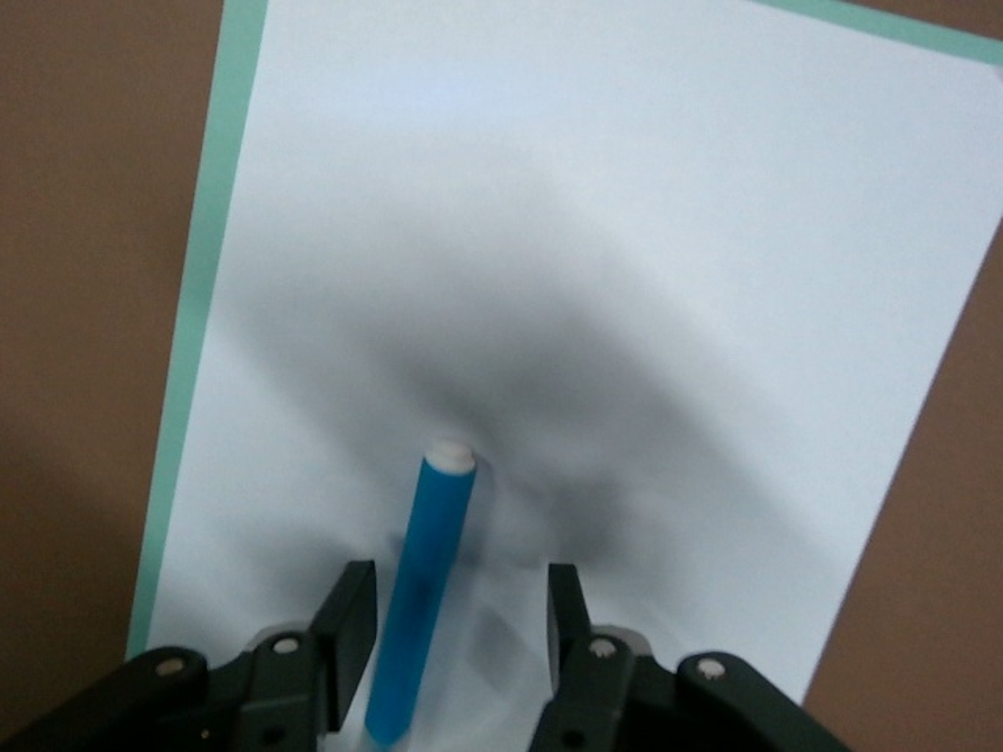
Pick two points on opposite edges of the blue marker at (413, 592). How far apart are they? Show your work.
Real size ≈ 1.4 cm
Edge pixels: (394, 588), (440, 599)
Apparent size = √((440 − 394)² + (599 − 588)²) = 47 px
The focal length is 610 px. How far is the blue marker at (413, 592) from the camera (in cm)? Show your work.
Depth = focal length × real size ÷ apparent size = 610 × 1.4 ÷ 47 = 18.2 cm
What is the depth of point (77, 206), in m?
0.181
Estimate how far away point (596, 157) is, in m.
0.169
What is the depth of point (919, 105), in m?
0.162
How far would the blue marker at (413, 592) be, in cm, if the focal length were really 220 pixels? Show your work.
Depth = focal length × real size ÷ apparent size = 220 × 1.4 ÷ 47 = 6.6 cm
